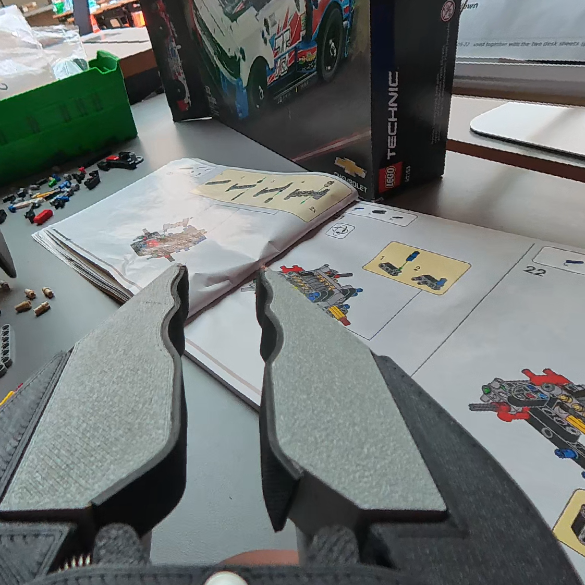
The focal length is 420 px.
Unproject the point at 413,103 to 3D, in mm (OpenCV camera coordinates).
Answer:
(79, -130, 317)

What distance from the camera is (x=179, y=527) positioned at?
6.54 inches

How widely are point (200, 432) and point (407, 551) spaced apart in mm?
158

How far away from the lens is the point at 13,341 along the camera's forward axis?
10.84 inches

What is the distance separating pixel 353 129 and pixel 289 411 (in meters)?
0.294

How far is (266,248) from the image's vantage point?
29.9 centimetres

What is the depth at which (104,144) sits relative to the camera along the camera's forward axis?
0.602 m

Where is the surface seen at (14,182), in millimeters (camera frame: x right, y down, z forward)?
(-409, -160, 562)

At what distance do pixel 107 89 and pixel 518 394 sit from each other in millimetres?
603

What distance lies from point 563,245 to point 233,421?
0.214 meters

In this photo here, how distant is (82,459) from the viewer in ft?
0.211

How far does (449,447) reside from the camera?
3.08 inches

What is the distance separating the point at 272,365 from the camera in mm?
93

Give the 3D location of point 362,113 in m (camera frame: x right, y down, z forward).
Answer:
(0.044, -0.126, 0.317)

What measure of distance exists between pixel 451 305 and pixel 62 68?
0.723 meters

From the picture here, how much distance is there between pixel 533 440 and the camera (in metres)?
0.182

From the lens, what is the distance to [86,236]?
37.8cm
